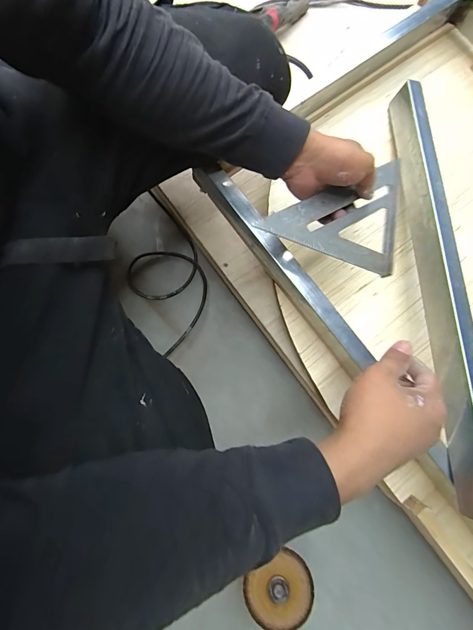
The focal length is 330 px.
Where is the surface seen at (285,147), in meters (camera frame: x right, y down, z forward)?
(0.049, -0.173, 0.321)

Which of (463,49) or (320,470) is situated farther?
(463,49)

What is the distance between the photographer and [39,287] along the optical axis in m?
0.31

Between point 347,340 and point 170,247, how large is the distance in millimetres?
412

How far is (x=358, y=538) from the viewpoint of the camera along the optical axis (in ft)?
1.86

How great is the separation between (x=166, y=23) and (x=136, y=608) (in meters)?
0.43

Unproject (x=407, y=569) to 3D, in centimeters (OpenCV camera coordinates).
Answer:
(25.0, 36.7, 54.3)

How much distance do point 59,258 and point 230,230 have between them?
0.34m

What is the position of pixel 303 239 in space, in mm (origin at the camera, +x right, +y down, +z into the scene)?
(76, -89, 373)

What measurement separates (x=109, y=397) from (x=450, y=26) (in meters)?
0.79

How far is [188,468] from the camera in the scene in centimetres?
25.7

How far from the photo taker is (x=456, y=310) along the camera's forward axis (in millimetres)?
414

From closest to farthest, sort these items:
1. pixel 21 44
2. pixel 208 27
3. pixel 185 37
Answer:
pixel 21 44 → pixel 185 37 → pixel 208 27

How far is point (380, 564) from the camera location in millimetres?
550

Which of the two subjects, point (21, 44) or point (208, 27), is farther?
point (208, 27)

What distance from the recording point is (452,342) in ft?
1.37

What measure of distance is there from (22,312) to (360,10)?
89.8 cm

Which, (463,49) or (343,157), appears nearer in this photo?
(343,157)

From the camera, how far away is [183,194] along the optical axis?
23.31 inches

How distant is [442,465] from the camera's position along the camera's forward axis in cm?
42.6

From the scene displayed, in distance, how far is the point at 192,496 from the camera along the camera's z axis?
0.24m

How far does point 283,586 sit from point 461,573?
8.68 inches

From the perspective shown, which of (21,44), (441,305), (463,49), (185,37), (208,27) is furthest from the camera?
(463,49)
